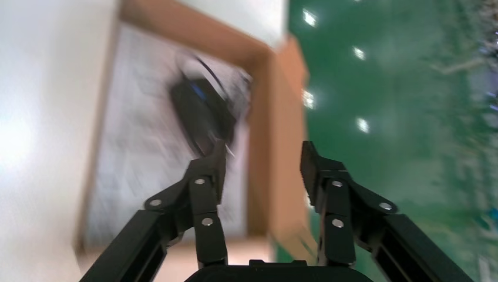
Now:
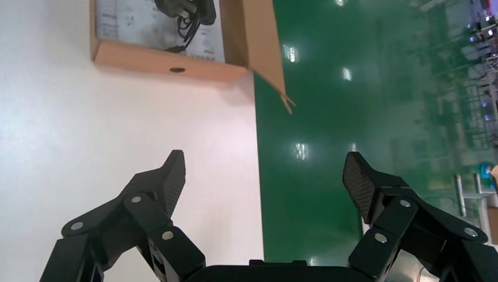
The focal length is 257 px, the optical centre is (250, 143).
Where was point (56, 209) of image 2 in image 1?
out of view
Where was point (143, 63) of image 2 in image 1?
hidden
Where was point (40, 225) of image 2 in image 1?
out of view
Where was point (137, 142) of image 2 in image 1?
out of view
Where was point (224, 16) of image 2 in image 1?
[247, 154]
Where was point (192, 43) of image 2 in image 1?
hidden
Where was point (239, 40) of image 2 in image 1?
[262, 193]
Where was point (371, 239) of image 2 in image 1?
on the gripper
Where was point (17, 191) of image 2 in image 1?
out of view
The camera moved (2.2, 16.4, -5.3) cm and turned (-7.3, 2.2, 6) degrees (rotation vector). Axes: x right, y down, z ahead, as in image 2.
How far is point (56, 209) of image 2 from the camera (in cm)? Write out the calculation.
Match in image 1: out of view, so can't triangulate
Depth by eye ≈ 25.3 cm
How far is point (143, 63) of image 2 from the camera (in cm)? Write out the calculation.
Match in image 1: hidden, so can't triangulate
Depth by eye ≈ 29.1 cm
